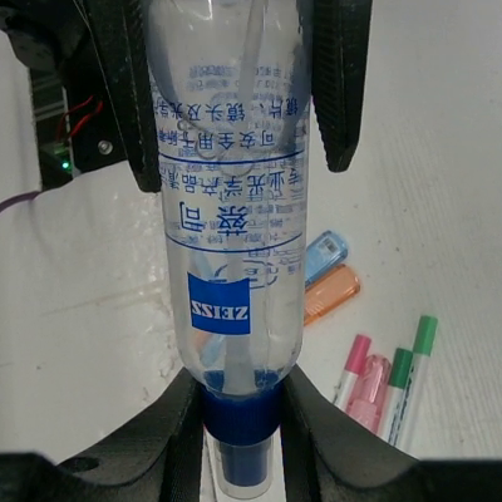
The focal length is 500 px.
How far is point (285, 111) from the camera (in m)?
0.089
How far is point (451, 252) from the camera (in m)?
0.392
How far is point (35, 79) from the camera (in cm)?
50.5
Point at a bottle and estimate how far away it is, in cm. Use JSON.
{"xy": [229, 47], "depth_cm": 8.0}
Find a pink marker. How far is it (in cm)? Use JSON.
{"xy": [368, 398], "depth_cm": 38.1}
